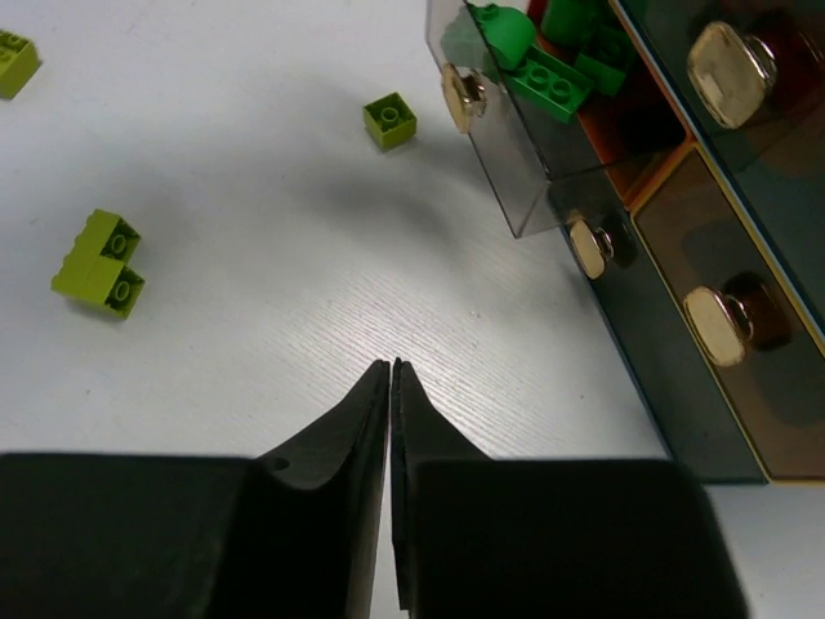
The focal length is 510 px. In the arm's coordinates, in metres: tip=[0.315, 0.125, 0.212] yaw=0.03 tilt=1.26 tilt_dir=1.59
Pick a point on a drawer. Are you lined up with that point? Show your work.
Drawer: at (766, 361)
Where the gripper would land if lowered vertically: (390, 452)
Error right in the picture ≈ 0.176 m
Error up in the picture ≈ 0.029 m
Picture right, in the arm's axes = (cos(yaw), sin(yaw)) = (cos(0.03), sin(0.03)) = (1.000, 0.030)
Picture up, in the arm's axes = (-sin(yaw), cos(yaw)) = (-0.030, 1.000)
Move = error right × picture right + error up × picture up = 0.176 × (1.000, 0.030) + 0.029 × (-0.030, 1.000) = (0.175, 0.034) m
Goal = tip + move = (0.315, 0.125) + (0.175, 0.034) = (0.490, 0.159) m
Length of the move = √(0.175² + 0.034²) = 0.178 m
Lined up (within 0.02 m)? 0.178 ≥ 0.02, so no
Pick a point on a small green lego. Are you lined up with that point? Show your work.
Small green lego: at (391, 121)
Where the gripper would land if lowered vertically: (390, 452)
Error right in the picture ≈ -0.007 m
Error up in the picture ≈ 0.246 m
Picture right, in the arm's axes = (cos(yaw), sin(yaw)) = (cos(0.03), sin(0.03)) = (1.000, 0.030)
Picture up, in the arm's axes = (-sin(yaw), cos(yaw)) = (-0.030, 1.000)
Move = error right × picture right + error up × picture up = -0.007 × (1.000, 0.030) + 0.246 × (-0.030, 1.000) = (-0.014, 0.246) m
Goal = tip + move = (0.315, 0.125) + (-0.014, 0.246) = (0.301, 0.371) m
Length of the move = √((-0.014)² + 0.246²) = 0.246 m
Lined up (within 0.02 m)? 0.246 ≥ 0.02, so no
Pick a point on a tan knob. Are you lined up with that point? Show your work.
Tan knob: at (465, 97)
Where the gripper would land if lowered vertically: (390, 452)
Error right in the picture ≈ 0.036 m
Error up in the picture ≈ 0.170 m
Picture right, in the arm's axes = (cos(yaw), sin(yaw)) = (cos(0.03), sin(0.03)) = (1.000, 0.030)
Picture up, in the arm's axes = (-sin(yaw), cos(yaw)) = (-0.030, 1.000)
Move = error right × picture right + error up × picture up = 0.036 × (1.000, 0.030) + 0.170 × (-0.030, 1.000) = (0.031, 0.171) m
Goal = tip + move = (0.315, 0.125) + (0.031, 0.171) = (0.346, 0.296) m
Length of the move = √(0.031² + 0.171²) = 0.174 m
Lined up (within 0.02 m)? 0.174 ≥ 0.02, so no
